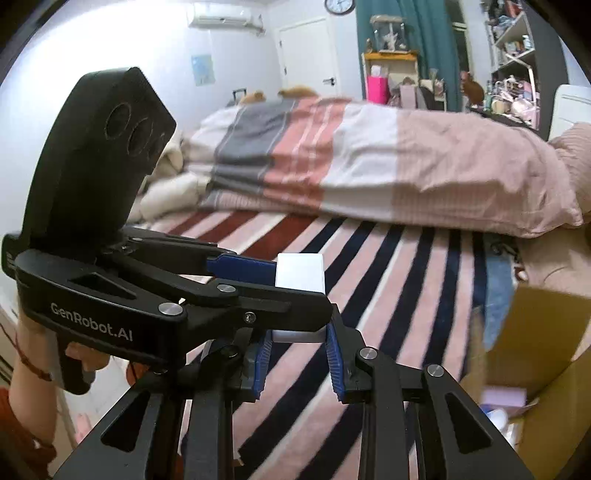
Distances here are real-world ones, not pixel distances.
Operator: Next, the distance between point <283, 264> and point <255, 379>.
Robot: About 68mm apart.
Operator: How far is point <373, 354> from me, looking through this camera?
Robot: Estimated at 74mm.
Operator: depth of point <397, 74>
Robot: The depth is 1794mm.
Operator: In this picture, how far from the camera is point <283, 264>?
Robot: Point <283, 264> sits about 125mm away.
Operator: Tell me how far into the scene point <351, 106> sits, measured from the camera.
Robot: It's roughly 544mm from the lens.
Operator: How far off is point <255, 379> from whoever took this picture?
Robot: Maybe 67mm.
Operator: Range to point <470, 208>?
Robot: Close to 333mm.
